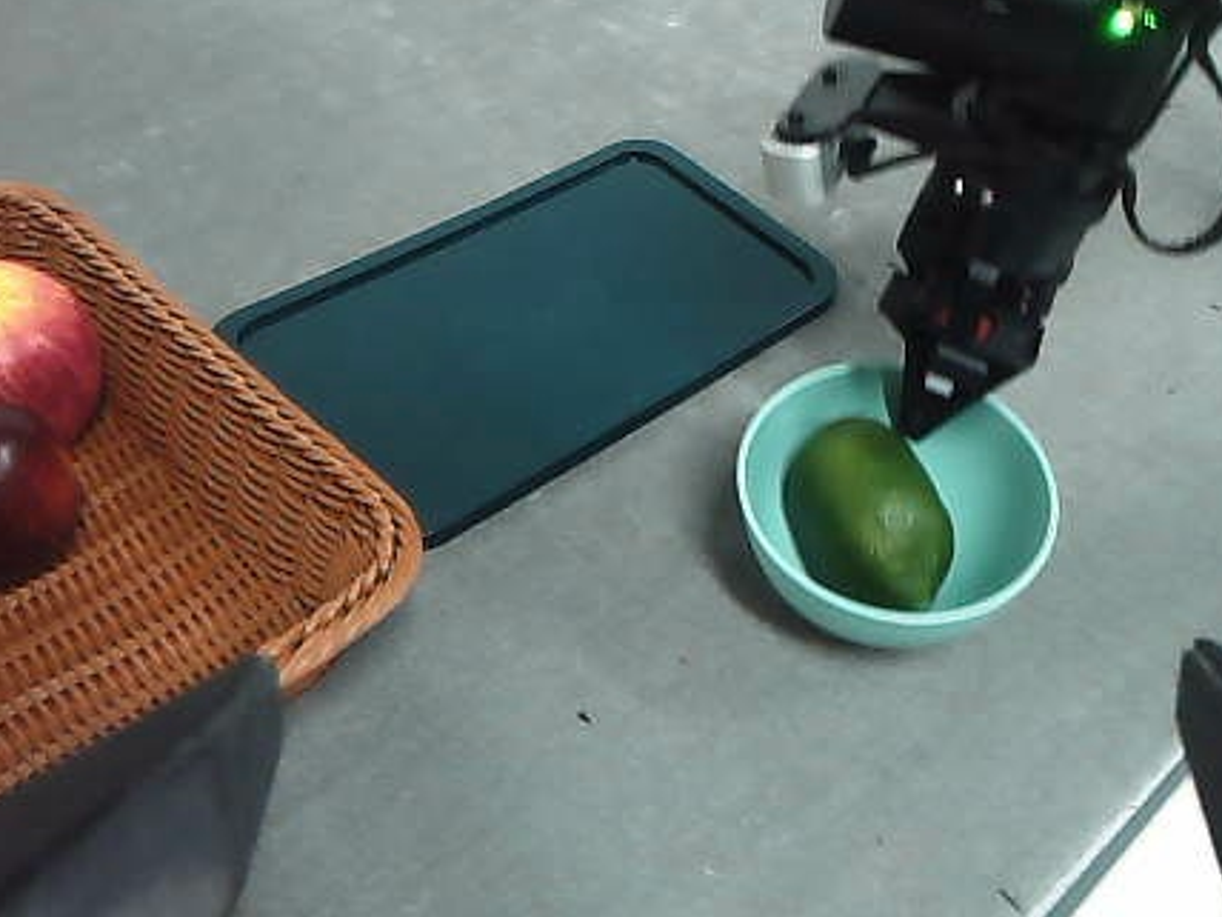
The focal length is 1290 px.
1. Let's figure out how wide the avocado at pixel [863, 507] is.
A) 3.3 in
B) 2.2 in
B
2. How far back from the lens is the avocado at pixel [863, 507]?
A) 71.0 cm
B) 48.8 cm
B
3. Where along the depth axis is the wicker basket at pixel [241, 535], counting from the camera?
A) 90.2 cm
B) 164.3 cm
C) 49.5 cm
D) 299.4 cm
C
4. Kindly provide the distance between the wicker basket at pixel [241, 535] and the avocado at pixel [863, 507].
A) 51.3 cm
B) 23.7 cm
B
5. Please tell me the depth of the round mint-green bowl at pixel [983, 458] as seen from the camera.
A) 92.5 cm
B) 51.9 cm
B
